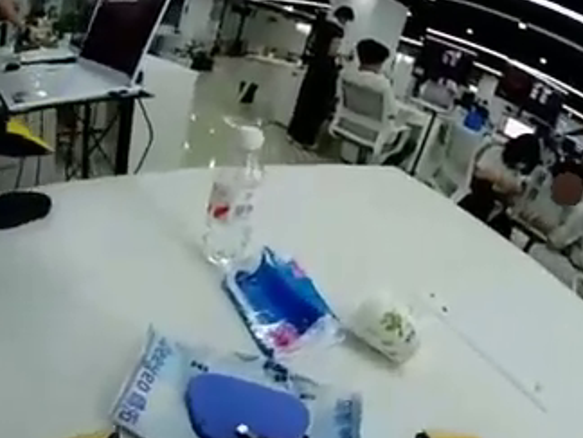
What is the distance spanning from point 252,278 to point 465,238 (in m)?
0.635

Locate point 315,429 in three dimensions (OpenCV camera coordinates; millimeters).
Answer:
(24, 183, 295)

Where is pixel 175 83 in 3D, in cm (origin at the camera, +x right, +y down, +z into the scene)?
(-65.0, -79.9, 203.4)

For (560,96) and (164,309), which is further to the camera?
(560,96)

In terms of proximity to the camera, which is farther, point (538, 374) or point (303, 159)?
point (303, 159)

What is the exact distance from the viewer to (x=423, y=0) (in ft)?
17.023

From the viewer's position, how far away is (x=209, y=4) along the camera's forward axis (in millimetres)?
5362

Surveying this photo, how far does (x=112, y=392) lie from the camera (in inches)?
10.91

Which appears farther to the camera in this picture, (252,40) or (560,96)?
(252,40)

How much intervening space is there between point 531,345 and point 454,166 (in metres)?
2.316

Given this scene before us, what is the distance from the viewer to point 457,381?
0.415 m

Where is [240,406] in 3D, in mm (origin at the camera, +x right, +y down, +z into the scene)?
(-43, 159, 295)

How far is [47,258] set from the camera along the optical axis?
397 mm

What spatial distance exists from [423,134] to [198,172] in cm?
331.1

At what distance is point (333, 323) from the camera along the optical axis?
399 millimetres

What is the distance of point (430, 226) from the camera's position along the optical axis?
0.864 meters

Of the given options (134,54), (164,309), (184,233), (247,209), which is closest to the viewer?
(164,309)

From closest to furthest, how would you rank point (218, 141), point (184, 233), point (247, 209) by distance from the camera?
point (247, 209), point (184, 233), point (218, 141)

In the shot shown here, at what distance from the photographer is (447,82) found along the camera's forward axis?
3.378 metres

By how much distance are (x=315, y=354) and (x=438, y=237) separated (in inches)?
20.97

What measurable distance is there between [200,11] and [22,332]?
6.264 m

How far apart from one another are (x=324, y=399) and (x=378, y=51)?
9.432 ft

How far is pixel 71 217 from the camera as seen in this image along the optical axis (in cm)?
48.7
